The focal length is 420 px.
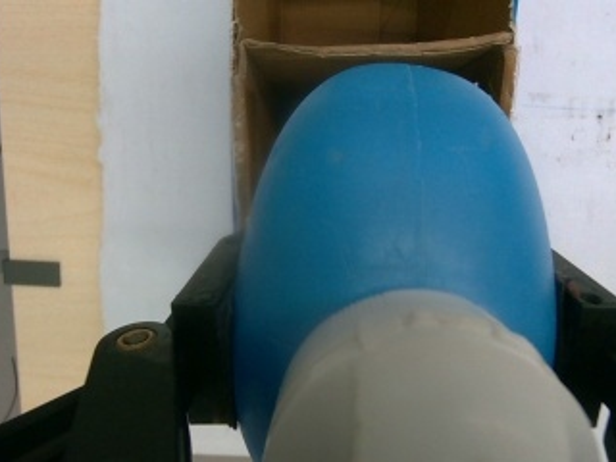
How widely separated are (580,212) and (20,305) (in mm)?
460

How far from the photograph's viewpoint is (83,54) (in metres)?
0.324

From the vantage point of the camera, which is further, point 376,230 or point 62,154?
point 62,154

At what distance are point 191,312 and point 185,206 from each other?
27.0 cm

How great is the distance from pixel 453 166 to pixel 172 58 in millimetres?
297

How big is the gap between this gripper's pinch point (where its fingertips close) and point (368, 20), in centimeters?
24.2

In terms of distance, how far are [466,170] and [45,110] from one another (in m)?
0.359

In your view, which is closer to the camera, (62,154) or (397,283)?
(397,283)

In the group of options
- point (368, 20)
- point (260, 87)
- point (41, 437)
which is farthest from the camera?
point (368, 20)

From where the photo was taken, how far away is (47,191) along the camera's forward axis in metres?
0.344

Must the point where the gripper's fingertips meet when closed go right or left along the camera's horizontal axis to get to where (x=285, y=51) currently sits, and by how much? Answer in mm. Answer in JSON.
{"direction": "left", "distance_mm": 25}

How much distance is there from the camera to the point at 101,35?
31.6 cm

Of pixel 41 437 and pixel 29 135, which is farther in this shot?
pixel 29 135

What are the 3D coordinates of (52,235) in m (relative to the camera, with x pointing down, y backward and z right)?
(0.004, -0.350, -0.205)

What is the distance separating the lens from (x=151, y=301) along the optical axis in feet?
1.130

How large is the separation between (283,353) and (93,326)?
344 millimetres

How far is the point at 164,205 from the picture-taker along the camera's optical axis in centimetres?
33.1

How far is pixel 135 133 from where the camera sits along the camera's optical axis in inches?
12.78

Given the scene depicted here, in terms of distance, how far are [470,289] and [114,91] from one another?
32.8 cm

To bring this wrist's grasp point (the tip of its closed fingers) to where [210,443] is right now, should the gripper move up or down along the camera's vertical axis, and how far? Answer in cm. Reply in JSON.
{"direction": "down", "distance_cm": 17.0}

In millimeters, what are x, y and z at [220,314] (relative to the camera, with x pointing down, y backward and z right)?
(15, -74, -15)

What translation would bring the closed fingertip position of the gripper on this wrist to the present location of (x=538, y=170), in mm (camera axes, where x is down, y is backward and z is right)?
(-54, -195, 159)

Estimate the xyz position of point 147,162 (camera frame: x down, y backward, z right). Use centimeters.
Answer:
(-5.2, -32.7, -12.2)

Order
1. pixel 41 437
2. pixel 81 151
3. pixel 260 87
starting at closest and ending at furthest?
pixel 41 437, pixel 260 87, pixel 81 151

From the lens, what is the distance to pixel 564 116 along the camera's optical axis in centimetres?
30.1

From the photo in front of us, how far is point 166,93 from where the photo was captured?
1.043ft

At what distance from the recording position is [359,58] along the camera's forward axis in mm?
142
